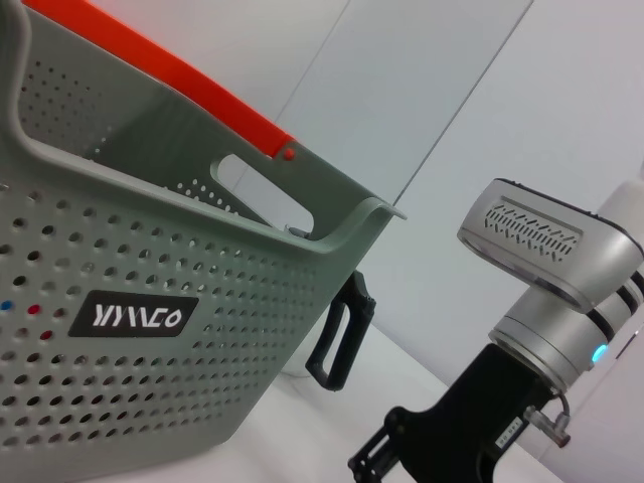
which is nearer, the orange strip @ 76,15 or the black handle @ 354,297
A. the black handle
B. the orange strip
B.
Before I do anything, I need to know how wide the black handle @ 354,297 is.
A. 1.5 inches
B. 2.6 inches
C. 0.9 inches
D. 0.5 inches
A.
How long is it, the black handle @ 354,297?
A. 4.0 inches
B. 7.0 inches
A.
